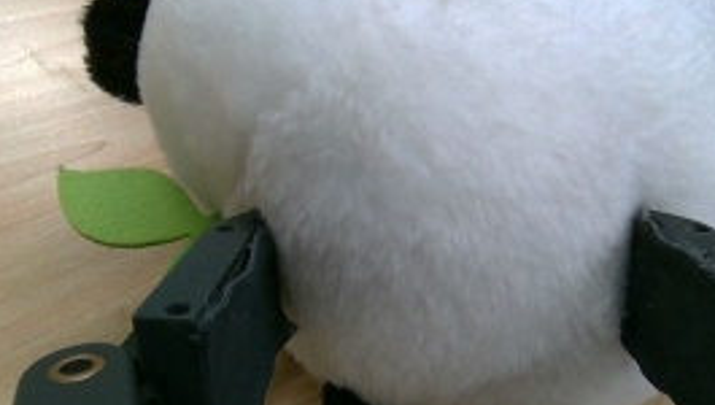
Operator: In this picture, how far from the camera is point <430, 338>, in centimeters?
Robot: ~9.0 centimeters
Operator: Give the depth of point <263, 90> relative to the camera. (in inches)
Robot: ~3.7 inches
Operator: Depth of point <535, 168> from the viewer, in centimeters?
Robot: ~8.4 centimeters
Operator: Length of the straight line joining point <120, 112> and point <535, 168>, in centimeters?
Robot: ~15.4 centimeters
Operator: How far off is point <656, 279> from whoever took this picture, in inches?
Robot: ~3.3 inches
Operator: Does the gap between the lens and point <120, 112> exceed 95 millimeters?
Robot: Yes
